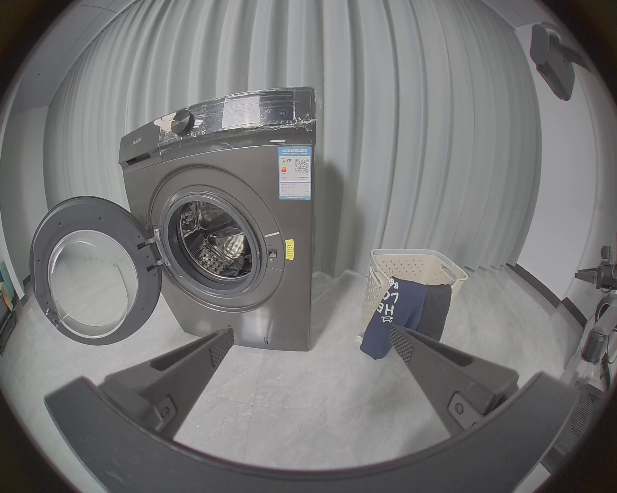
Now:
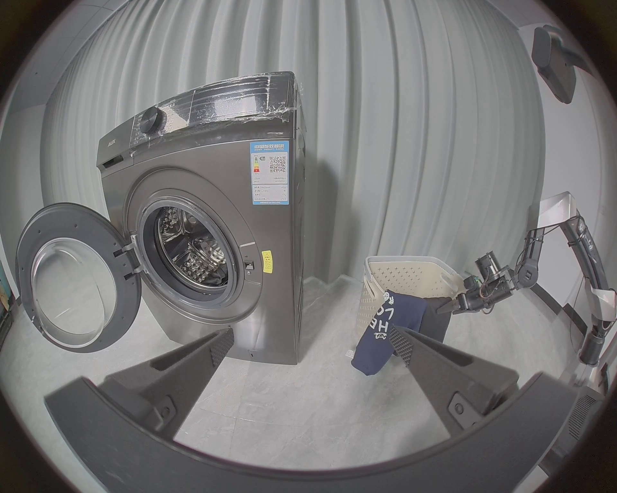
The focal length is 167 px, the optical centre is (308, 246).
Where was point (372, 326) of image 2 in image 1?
[379, 311]
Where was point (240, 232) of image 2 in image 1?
[265, 223]
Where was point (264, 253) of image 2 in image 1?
[287, 242]
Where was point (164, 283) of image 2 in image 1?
[185, 274]
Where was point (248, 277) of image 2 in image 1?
[270, 264]
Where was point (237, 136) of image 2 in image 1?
[266, 140]
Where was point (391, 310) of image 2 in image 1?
[396, 294]
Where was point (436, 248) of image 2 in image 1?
[436, 242]
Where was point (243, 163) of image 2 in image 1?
[271, 164]
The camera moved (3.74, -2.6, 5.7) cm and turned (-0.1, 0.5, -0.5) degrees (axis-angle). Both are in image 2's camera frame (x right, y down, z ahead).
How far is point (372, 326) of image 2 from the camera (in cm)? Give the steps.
Same point in image 1: (379, 311)
Lens distortion: too large to triangulate
Estimated depth: about 45.8 cm
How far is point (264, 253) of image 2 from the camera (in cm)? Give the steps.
Same point in image 1: (287, 242)
Lens distortion: small
Corrected for the turn = (287, 242) rotated by (0.1, -0.5, 0.5) degrees = (286, 242)
Parallax in x = 286 - 264 = 22 px
Pixels from centre = 286 - 308 = -22 px
Depth = (focal length * move right - pixels from centre * move ahead) / parallax = (167 * 3.74 - (-22) * 5.7) / 22 = (624.58 - (-125.4)) / 22 = 749.98 / 22 = 34.1 cm
